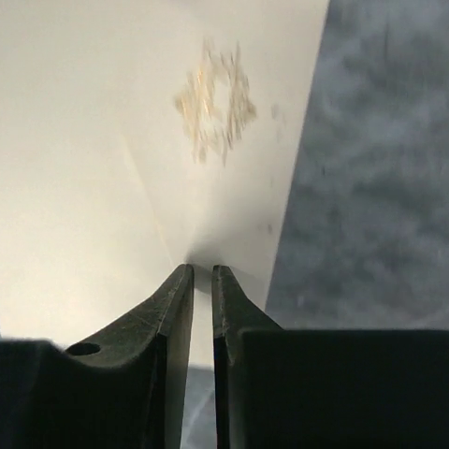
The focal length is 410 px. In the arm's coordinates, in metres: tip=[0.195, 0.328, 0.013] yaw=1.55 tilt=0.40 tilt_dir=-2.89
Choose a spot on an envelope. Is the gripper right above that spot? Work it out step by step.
Envelope: pixel (131, 100)
Spot straight below the gripper: (205, 267)
Gap right in the picture ≈ -0.021 m
Gap up in the picture ≈ 0.062 m
Picture right, in the arm's axes = (cos(yaw), sin(yaw)) = (cos(1.55), sin(1.55)) = (0.021, 1.000)
Picture up, in the arm's axes = (-sin(yaw), cos(yaw)) = (-1.000, 0.021)
Move = gap right * picture right + gap up * picture up = -0.021 * (0.021, 1.000) + 0.062 * (-1.000, 0.021) = (-0.062, -0.020) m
Goal = tip + move = (0.195, 0.328) + (-0.062, -0.020) = (0.133, 0.308) m
Length of the move = sqrt((-0.062)^2 + (-0.020)^2) = 0.065 m
Lined up (within 0.02 m)? 0.065 >= 0.02, so no
